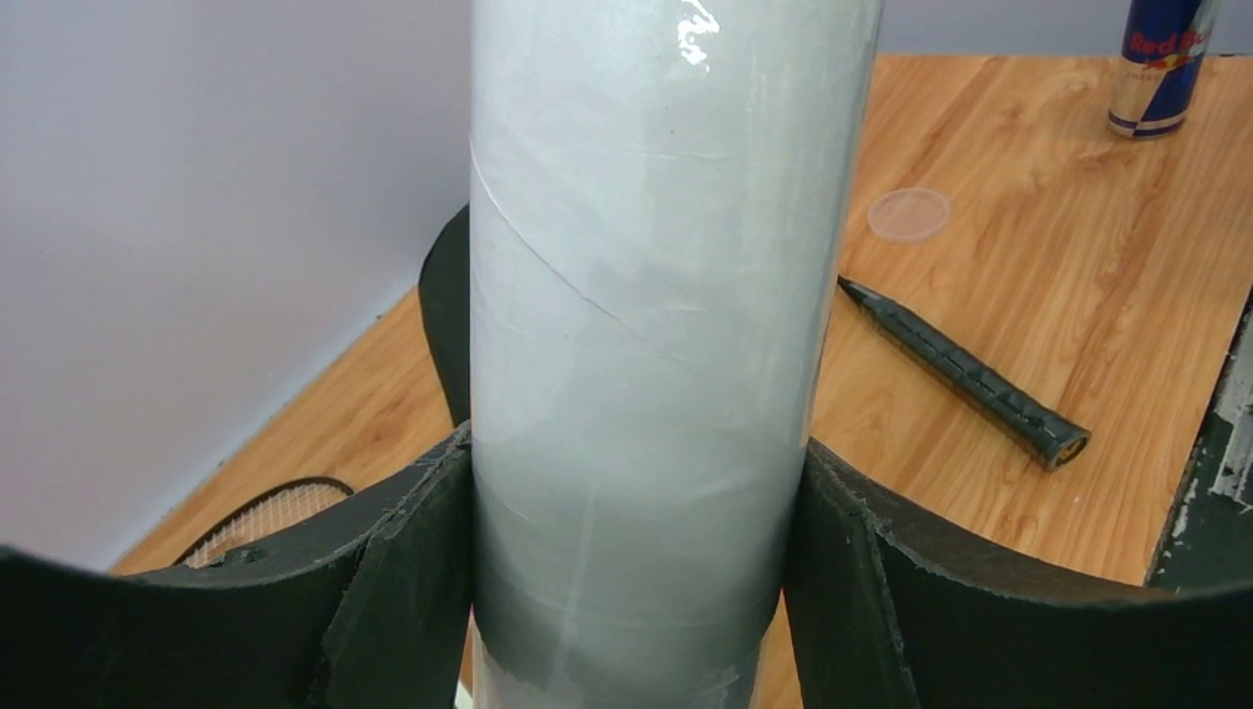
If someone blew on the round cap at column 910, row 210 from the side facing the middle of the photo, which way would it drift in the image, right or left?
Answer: Right.
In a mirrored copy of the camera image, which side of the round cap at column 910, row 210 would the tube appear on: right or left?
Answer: Right.
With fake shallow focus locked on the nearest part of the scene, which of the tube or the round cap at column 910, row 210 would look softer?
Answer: The round cap.
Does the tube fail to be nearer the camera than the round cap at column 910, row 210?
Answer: No.
